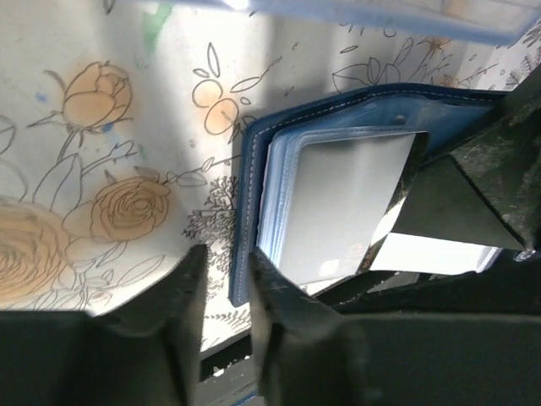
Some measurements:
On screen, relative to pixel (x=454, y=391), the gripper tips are higher.
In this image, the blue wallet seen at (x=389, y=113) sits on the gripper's right.
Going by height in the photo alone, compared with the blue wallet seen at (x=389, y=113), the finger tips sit lower.
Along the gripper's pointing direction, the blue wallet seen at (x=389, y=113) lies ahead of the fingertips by 33mm.
